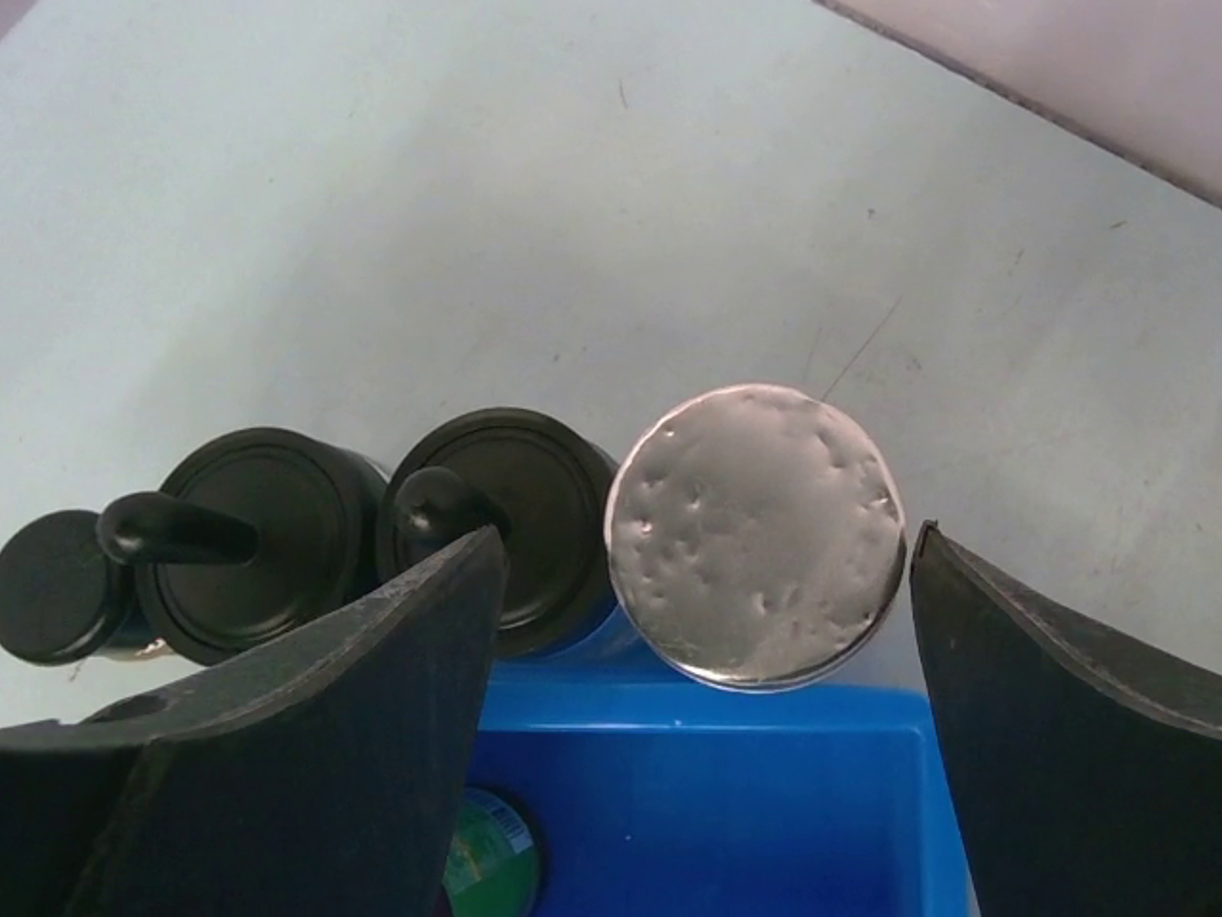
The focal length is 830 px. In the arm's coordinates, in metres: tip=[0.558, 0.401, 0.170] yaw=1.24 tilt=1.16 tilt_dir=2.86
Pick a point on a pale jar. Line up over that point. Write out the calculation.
Pale jar: at (758, 535)
Where the gripper would land: (707, 554)
Offset right in the picture ≈ 0.009 m
Offset up in the picture ≈ 0.003 m
Picture right, in the arm's axes = (cos(yaw), sin(yaw)) = (cos(1.24), sin(1.24)) = (0.325, 0.946)
Picture up, in the arm's axes = (-sin(yaw), cos(yaw)) = (-0.946, 0.325)
Move = offset right × picture right + offset up × picture up = 0.009 × (0.325, 0.946) + 0.003 × (-0.946, 0.325) = (0.000, 0.009) m
Target = tip + move = (0.558, 0.401) + (0.000, 0.009) = (0.558, 0.410) m
Distance to move = √(0.000² + 0.009²) = 0.009 m
Already lined up (within 0.02 m)? 0.009 < 0.02, so yes
